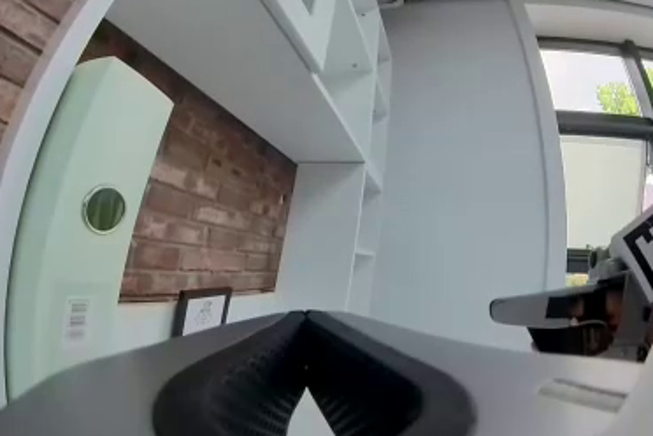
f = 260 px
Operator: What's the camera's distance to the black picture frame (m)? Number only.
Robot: 0.443
